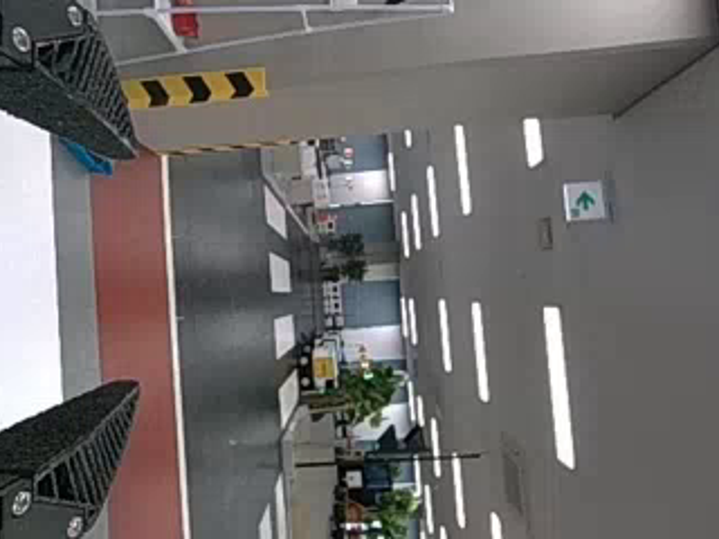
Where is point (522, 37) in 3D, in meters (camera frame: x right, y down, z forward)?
(0.676, -0.973, 2.072)

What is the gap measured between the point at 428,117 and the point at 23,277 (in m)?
2.475

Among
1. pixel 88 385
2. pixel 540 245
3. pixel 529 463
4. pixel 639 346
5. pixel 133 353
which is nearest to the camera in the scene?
pixel 88 385

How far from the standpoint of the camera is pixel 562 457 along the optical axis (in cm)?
397.0

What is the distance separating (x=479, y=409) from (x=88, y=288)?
576.7 centimetres

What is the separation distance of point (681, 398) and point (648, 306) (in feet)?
1.617

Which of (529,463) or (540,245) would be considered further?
(529,463)

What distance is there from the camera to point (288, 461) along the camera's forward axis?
6.377 meters

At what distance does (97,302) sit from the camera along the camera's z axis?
6.700 ft

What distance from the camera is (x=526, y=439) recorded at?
4.877 m

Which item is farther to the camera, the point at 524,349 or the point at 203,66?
the point at 524,349

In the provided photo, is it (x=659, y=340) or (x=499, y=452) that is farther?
(x=499, y=452)

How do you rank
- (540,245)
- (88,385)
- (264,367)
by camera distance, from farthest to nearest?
(264,367)
(540,245)
(88,385)

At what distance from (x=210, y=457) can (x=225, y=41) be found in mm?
2780

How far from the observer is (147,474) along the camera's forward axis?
2.402m

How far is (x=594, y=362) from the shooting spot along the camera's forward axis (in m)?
3.411

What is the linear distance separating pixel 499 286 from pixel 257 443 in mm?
3090

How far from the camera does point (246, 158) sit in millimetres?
5657

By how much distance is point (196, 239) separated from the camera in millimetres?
3569

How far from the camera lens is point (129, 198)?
7.954ft

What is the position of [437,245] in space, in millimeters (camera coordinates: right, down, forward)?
(1375, -429, 8913)

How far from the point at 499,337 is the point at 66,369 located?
4622 millimetres

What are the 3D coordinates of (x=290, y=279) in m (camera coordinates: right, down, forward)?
(-1.254, 0.180, 8.780)
